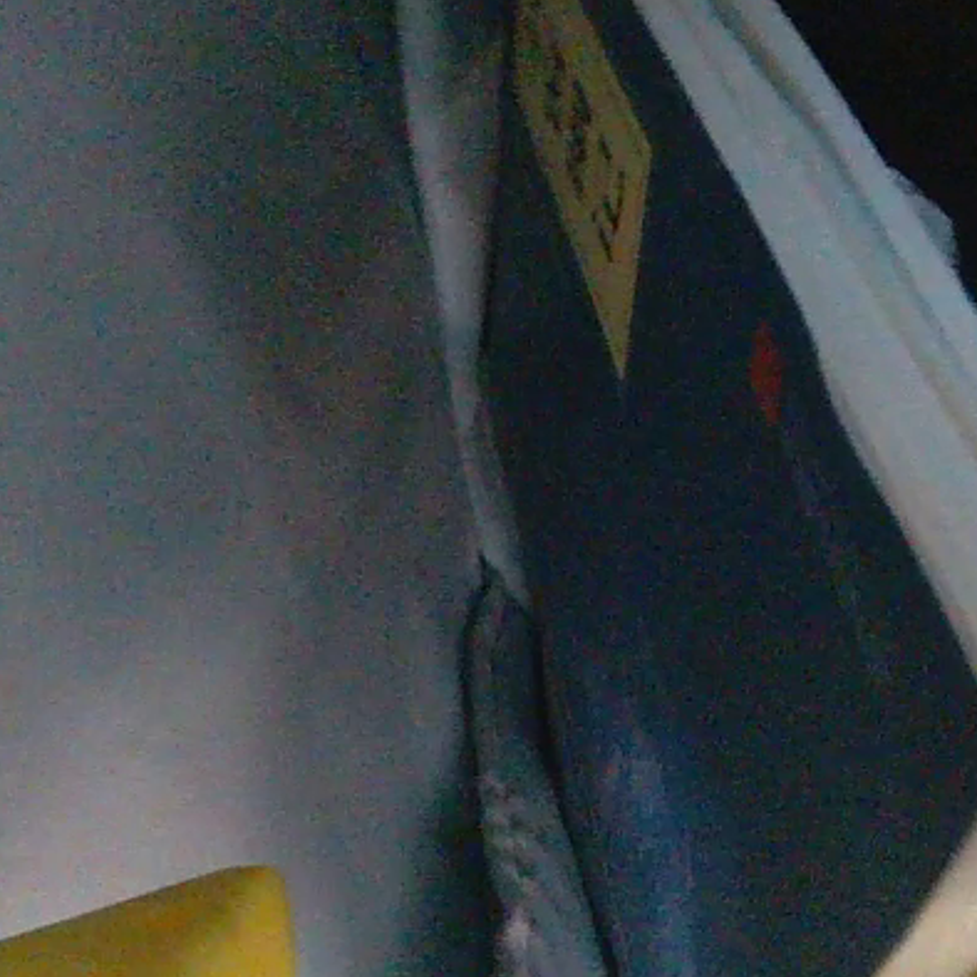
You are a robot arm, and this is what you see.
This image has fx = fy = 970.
sideways alignment to the book at x=871, y=675: 2 centimeters to the right
Tool tip up/down in camera frame to the book at x=871, y=675: up
